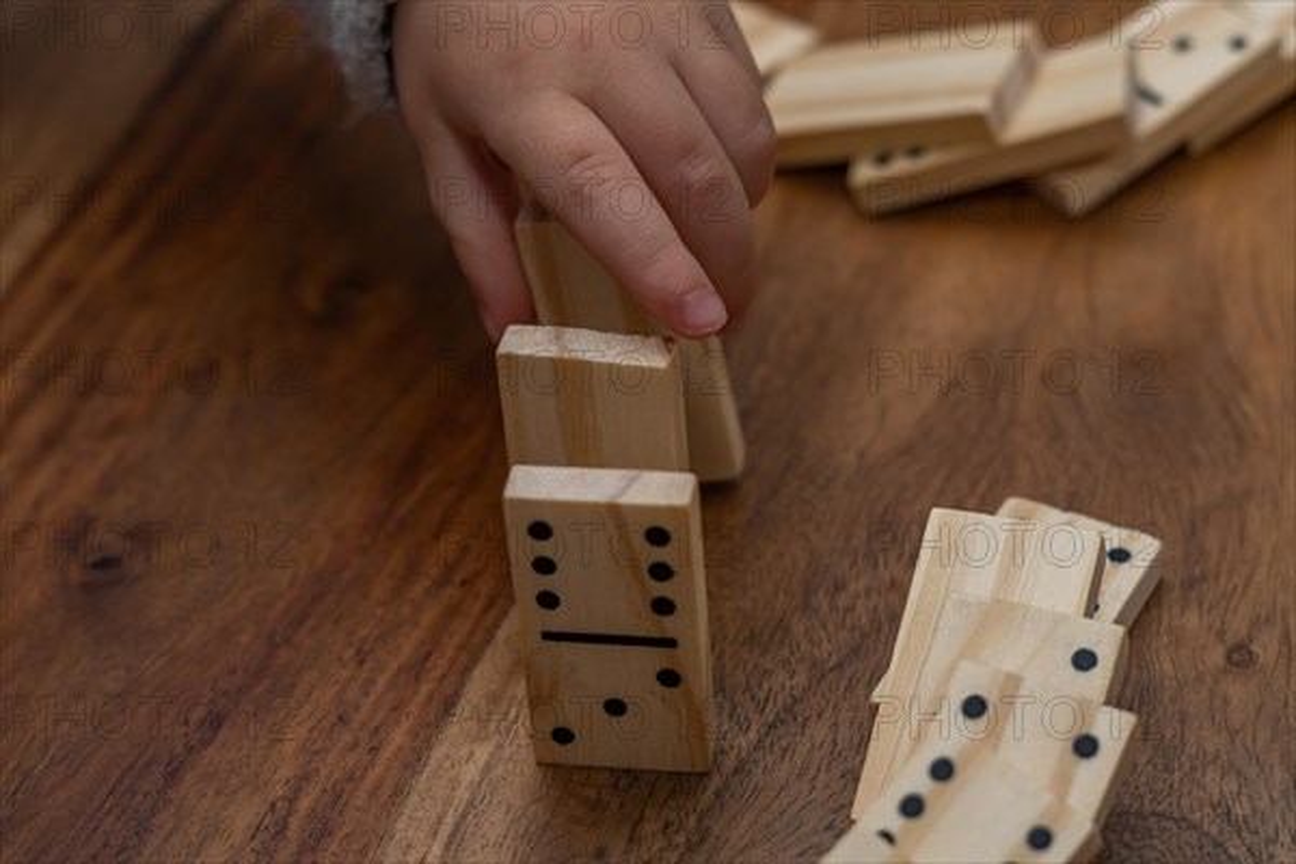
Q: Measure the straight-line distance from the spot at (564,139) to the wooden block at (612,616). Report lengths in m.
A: 0.144 m
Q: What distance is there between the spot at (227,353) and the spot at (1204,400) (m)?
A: 0.278 m
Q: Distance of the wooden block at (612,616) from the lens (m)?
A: 0.654 m
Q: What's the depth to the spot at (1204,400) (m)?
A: 0.767 m
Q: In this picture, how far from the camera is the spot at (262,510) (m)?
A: 0.754 m
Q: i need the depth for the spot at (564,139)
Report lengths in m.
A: 0.732 m
